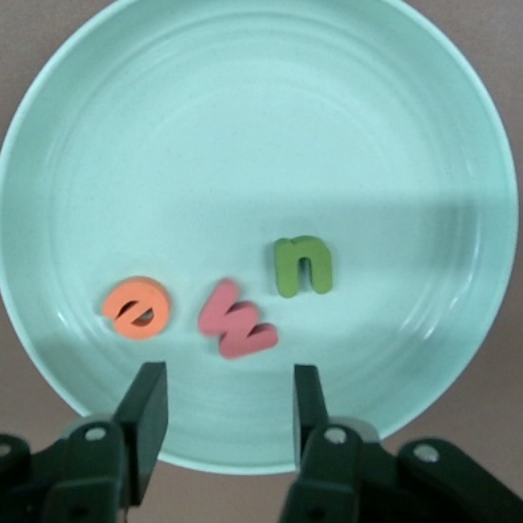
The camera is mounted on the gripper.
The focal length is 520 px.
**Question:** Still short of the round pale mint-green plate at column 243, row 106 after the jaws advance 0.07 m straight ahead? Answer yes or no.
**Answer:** no

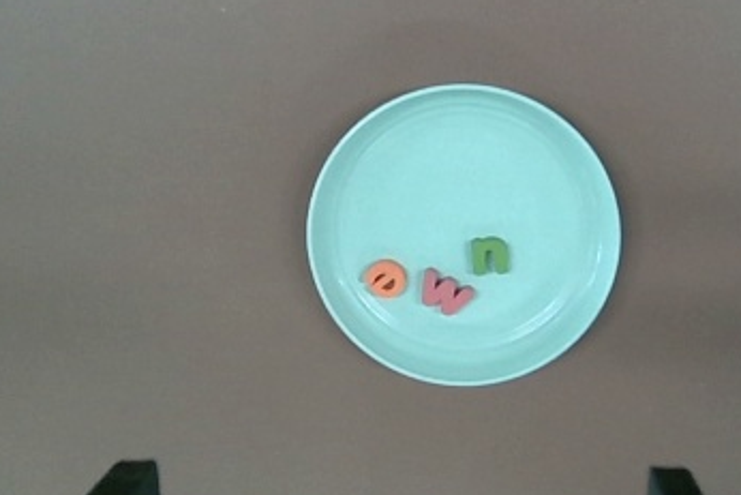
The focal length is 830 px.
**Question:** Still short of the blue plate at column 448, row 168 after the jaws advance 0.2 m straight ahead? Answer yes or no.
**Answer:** yes

